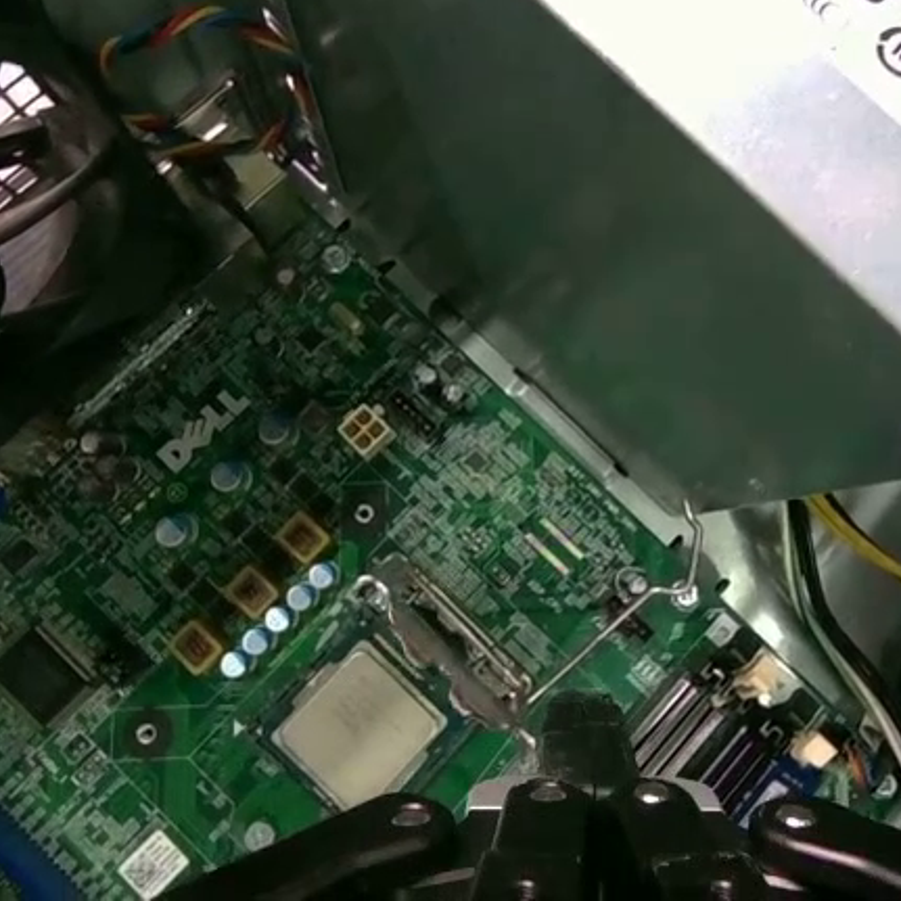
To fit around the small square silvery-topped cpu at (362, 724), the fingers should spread 0.033 metres.
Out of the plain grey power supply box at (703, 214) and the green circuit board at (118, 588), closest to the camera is the plain grey power supply box.
